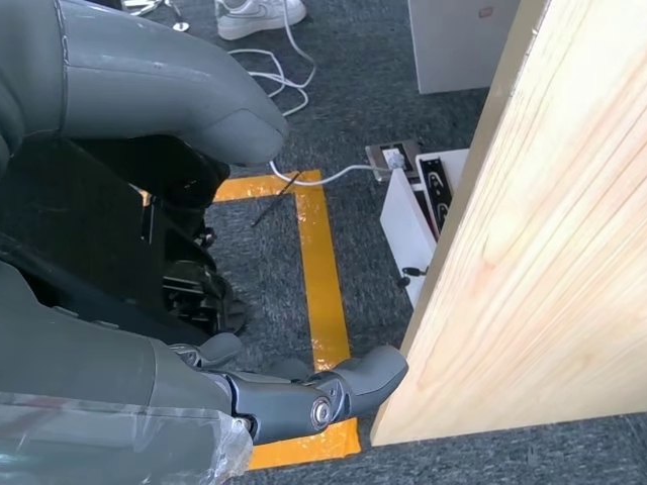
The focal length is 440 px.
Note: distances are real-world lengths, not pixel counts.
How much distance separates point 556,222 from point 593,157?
0.046 m

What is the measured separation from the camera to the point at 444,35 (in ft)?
3.124

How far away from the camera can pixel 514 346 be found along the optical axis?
0.373 m

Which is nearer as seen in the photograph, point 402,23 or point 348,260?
point 348,260

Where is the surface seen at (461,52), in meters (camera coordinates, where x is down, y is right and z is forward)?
(-0.418, 0.300, 0.984)

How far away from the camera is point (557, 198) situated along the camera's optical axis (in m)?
0.217

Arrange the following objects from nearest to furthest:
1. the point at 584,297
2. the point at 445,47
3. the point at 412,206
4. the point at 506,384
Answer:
1. the point at 584,297
2. the point at 506,384
3. the point at 412,206
4. the point at 445,47

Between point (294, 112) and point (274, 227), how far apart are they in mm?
331

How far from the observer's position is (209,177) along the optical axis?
423 mm

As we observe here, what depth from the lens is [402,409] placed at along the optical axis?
0.489 meters

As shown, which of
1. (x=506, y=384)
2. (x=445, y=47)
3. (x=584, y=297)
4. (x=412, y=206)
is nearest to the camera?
(x=584, y=297)

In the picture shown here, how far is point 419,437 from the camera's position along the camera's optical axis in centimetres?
61.6

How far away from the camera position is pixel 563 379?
475 mm

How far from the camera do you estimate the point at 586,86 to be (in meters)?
0.164

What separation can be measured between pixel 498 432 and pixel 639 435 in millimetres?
195

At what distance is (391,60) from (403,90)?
4.84 inches

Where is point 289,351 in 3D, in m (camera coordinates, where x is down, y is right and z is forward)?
(0.177, -0.057, 0.705)

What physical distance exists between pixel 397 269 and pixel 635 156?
0.595 metres

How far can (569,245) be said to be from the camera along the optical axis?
0.831ft

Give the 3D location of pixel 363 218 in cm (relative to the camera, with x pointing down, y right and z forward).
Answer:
(-4.5, 7.4, 85.1)

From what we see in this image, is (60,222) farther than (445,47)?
No

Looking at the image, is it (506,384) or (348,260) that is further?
(348,260)

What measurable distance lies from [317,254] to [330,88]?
0.476 meters
